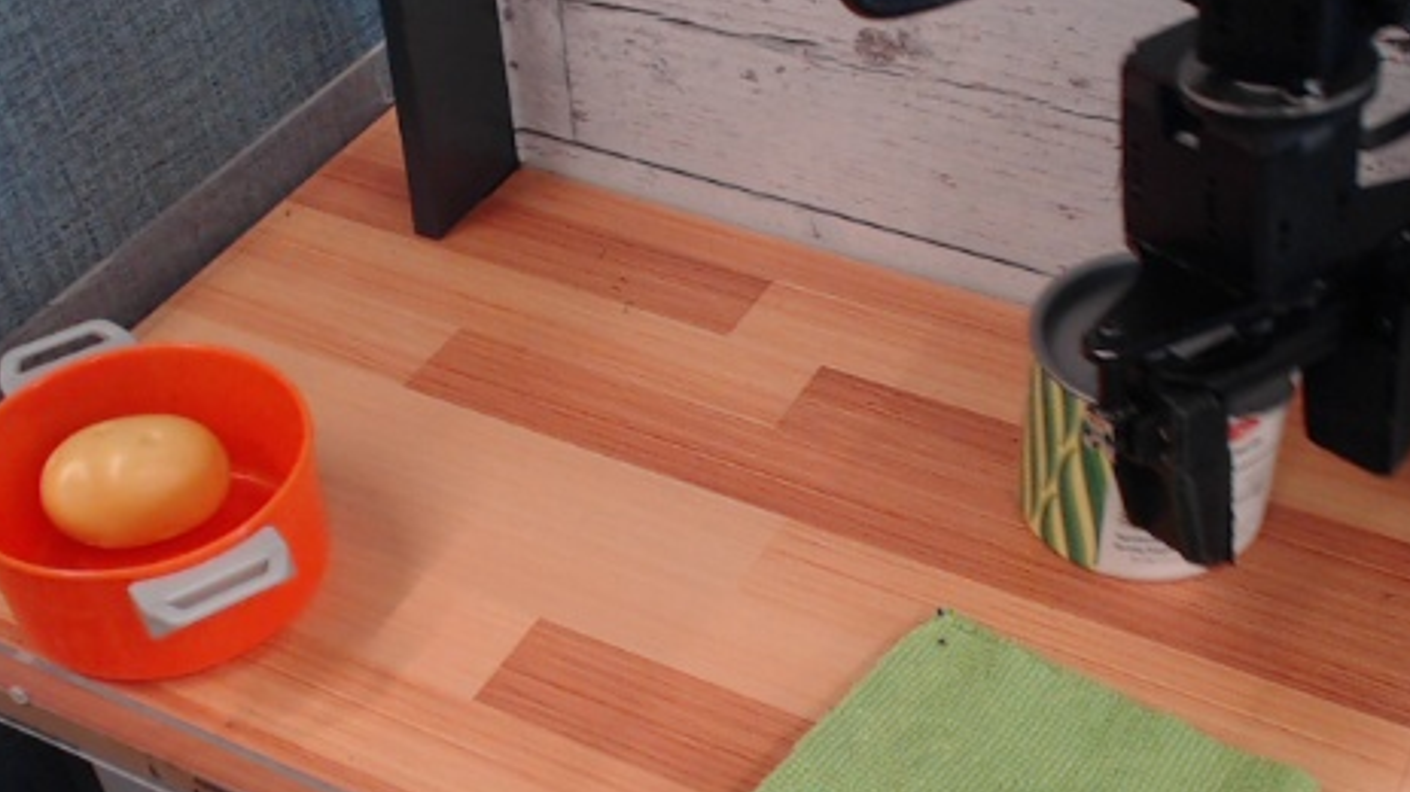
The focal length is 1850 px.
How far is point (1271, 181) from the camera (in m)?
0.381
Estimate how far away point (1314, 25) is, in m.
0.361
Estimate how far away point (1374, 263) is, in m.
0.427
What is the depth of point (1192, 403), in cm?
39.6
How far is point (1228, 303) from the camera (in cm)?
39.7
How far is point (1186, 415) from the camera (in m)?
0.397
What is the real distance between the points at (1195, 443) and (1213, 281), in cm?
3.6
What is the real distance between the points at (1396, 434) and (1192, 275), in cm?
7.4
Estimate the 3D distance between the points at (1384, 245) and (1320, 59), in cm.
6.2
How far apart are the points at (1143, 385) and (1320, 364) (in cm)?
7.3
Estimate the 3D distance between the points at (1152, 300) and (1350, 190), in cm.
4.7
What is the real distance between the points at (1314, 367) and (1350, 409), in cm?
1.4
